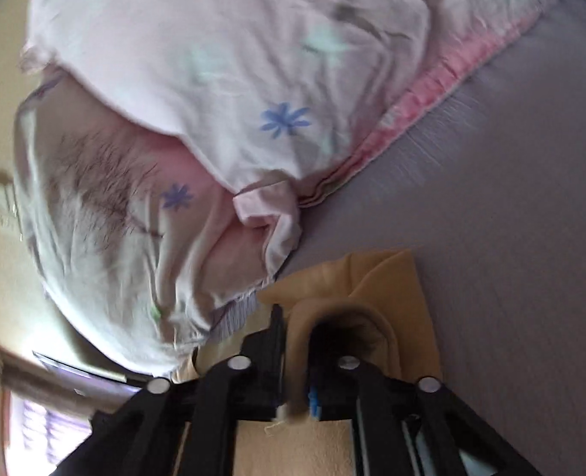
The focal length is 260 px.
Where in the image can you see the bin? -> Bin not found.
